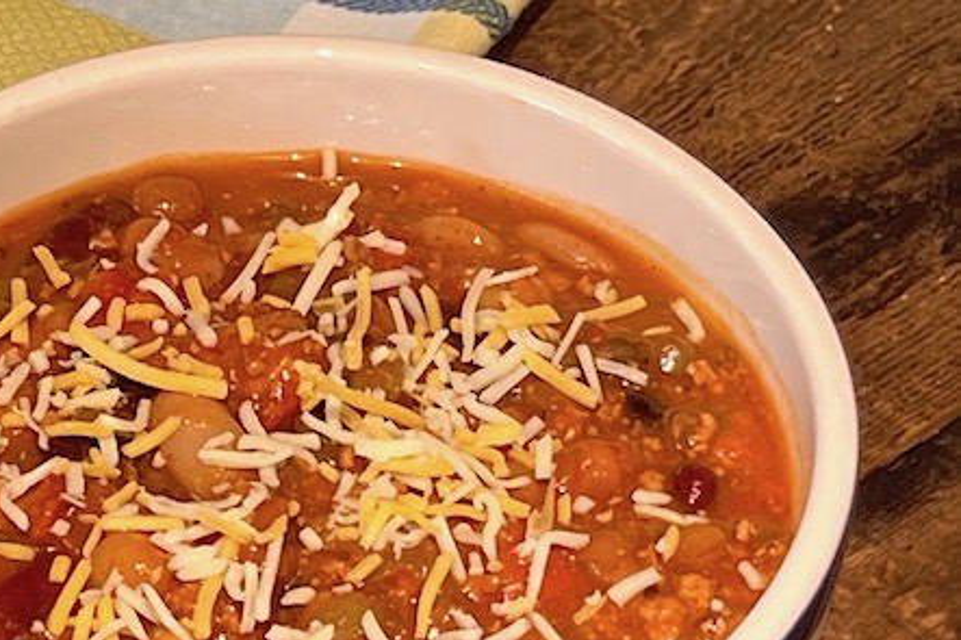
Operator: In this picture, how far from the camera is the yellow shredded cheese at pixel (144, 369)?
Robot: The yellow shredded cheese at pixel (144, 369) sits about 49.8 cm away.
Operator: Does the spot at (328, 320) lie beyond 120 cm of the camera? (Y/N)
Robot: N.
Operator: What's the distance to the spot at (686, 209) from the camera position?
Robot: The camera is 51.3 cm from the spot at (686, 209).
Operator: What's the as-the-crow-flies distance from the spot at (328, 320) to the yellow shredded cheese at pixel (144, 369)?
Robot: Around 3.0 cm, point to point.
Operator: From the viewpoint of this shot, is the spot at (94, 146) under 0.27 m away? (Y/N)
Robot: N.
